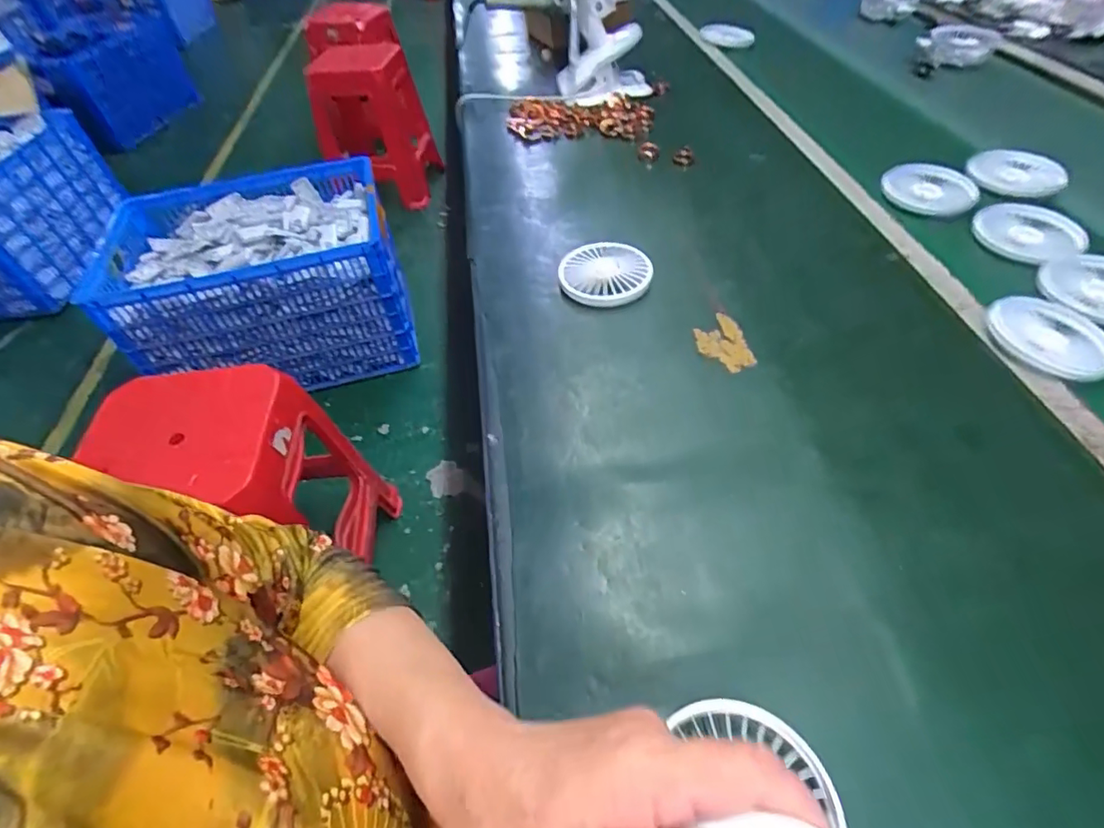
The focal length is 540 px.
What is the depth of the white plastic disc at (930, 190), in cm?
60.5
